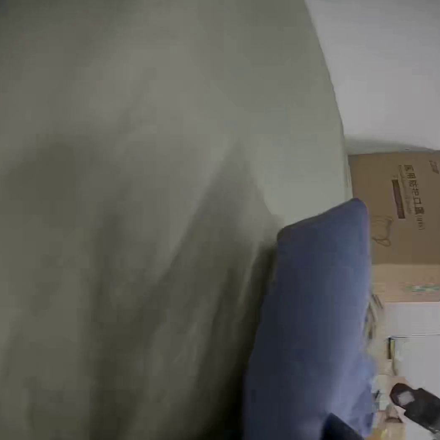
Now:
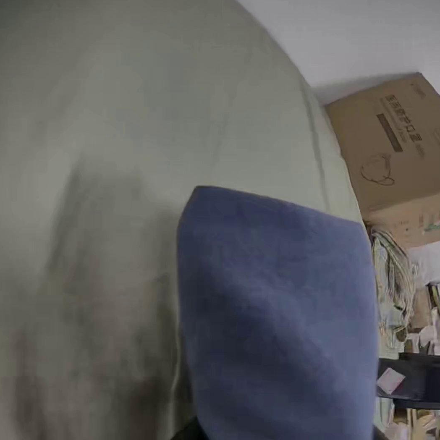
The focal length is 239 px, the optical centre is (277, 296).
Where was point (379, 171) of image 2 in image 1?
[380, 230]
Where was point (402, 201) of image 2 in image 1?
[392, 262]
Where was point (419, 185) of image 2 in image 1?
[411, 252]
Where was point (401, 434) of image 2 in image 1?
out of view
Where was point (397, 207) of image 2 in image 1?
[387, 266]
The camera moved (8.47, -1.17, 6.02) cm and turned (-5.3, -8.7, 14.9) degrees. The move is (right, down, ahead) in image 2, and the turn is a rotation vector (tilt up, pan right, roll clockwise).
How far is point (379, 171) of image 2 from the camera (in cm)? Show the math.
Same point in image 1: (380, 230)
Lens distortion: too large to triangulate
Depth ≈ 69.9 cm
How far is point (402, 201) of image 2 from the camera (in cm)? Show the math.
Same point in image 1: (392, 262)
Lens distortion: too large to triangulate
Depth ≈ 65.7 cm
